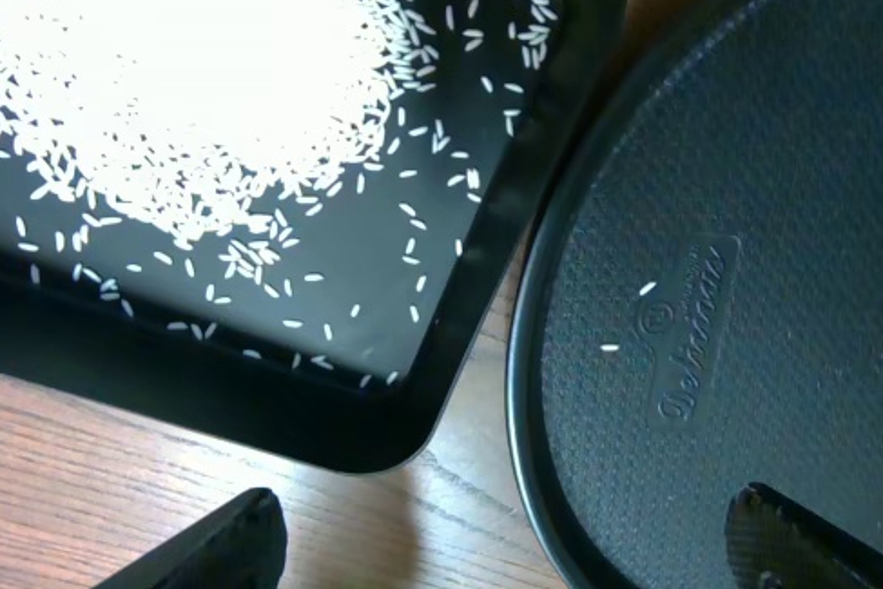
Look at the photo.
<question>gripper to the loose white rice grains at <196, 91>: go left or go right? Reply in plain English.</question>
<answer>With respect to the fingers, the loose white rice grains at <196, 91> are located on the left.</answer>
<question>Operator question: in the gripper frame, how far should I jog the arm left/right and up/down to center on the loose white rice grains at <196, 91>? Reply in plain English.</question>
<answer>To center the loose white rice grains at <196, 91> on the tool axis, the gripper moves 100 mm to the left and 52 mm up.</answer>
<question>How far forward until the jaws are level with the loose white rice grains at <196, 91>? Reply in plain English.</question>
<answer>In the gripper's forward direction, the gap from the tips to the loose white rice grains at <196, 91> measures 129 mm.</answer>
